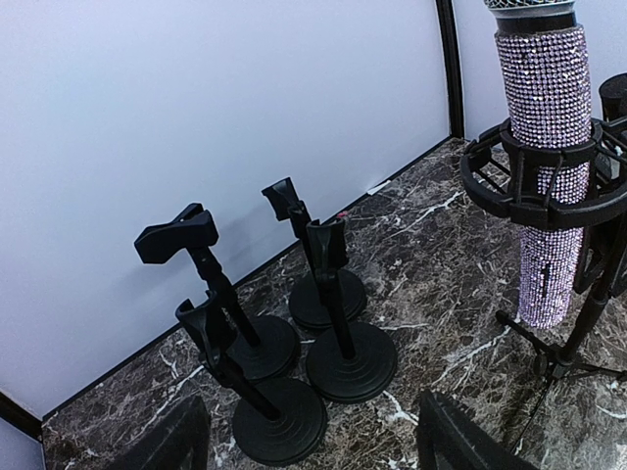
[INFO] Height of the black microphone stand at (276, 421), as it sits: 0.185 meters
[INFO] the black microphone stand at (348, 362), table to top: 0.184 meters
